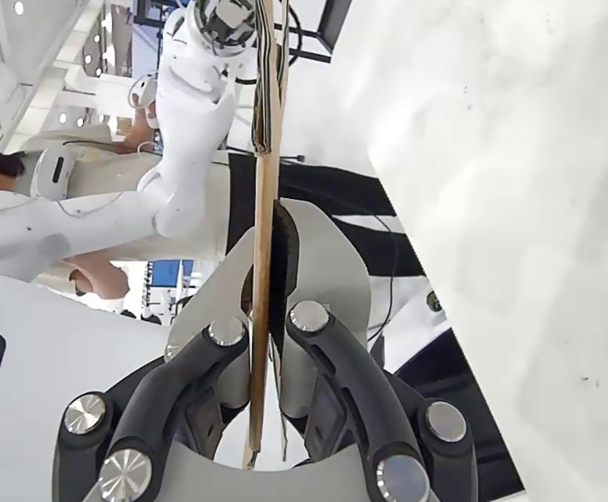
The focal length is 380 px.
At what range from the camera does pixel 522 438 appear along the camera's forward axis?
31.8cm

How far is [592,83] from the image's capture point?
0.262 metres

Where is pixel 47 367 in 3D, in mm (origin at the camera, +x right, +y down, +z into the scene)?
(-246, 112, 346)

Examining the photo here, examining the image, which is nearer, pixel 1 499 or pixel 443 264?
pixel 1 499

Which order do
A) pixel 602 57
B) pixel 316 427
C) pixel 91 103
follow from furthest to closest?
pixel 91 103, pixel 602 57, pixel 316 427

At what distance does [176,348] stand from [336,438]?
0.040 m

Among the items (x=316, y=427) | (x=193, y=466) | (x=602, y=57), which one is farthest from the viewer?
(x=602, y=57)

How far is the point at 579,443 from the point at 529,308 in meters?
0.099

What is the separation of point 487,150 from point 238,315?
340mm

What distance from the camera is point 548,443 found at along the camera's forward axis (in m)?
0.296

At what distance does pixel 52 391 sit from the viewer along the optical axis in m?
0.337

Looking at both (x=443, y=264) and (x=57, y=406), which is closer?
(x=57, y=406)

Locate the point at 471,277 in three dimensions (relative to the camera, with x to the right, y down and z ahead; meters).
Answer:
(0.158, 0.027, 0.375)

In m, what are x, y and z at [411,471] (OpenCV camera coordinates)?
(0.016, 0.035, 0.062)

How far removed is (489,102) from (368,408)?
365mm

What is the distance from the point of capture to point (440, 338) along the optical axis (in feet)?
2.679

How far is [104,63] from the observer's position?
498.7 cm

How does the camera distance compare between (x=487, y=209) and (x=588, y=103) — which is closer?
(x=588, y=103)

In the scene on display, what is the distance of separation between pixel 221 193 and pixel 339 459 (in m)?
0.877

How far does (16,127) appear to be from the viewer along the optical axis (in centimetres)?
443.8

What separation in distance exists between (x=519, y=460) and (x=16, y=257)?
2.026 ft

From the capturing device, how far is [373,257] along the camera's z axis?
37.55 inches

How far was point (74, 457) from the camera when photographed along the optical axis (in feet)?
0.212
